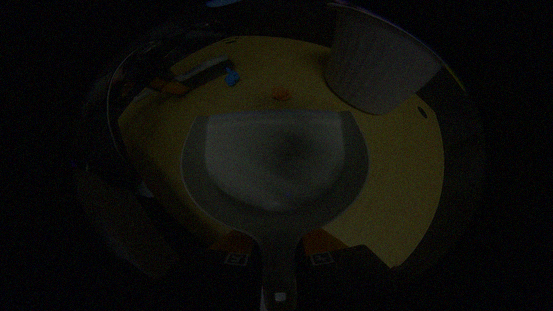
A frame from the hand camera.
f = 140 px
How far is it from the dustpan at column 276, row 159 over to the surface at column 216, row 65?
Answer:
I get 31.6 cm.
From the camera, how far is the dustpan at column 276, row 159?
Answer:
Around 17.2 cm.
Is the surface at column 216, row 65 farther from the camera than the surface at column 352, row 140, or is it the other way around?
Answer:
Looks like the surface at column 216, row 65.
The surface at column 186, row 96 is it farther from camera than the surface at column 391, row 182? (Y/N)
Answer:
Y
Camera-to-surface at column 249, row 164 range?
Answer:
It's about 17.2 cm away.
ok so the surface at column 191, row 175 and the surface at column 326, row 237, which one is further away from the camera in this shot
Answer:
The surface at column 191, row 175.
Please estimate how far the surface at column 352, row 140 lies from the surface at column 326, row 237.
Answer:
That's roughly 13.0 cm.
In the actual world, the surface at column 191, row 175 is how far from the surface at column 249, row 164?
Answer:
7.5 cm or so.
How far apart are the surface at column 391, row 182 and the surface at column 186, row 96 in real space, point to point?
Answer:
About 51.2 cm, straight-line.
